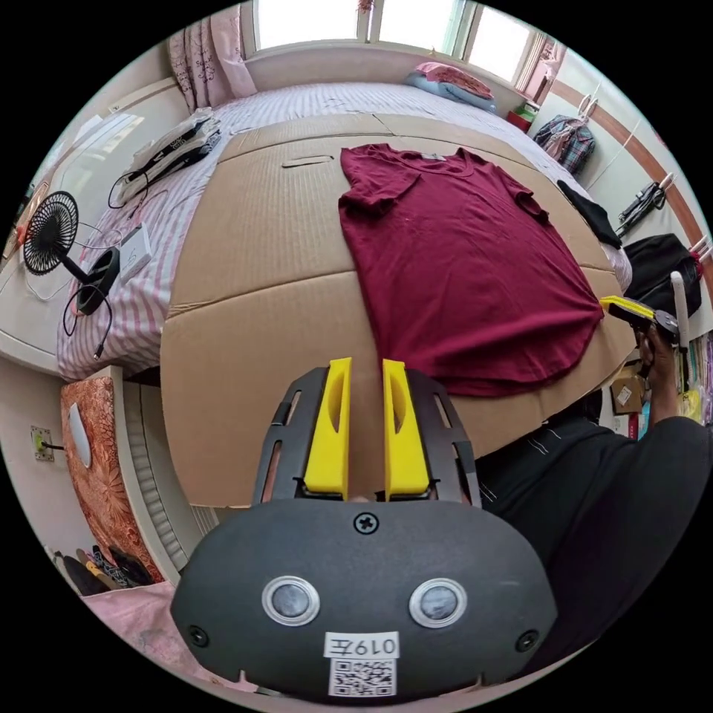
pixel (525, 416) z-depth (centimetres) = 22
camera-to-pixel (338, 318) distance (centimetres) = 23
pixel (211, 452) vs pixel (509, 357) farther = pixel (509, 357)
straight-line distance pixel (338, 318) to pixel (525, 416) (centimetres) = 27
camera depth of pixel (328, 271) (centimetres) = 24
sensor-to-pixel (357, 274) distance (centimetres) = 24
pixel (234, 485) z distance from camera (centimetres) = 19
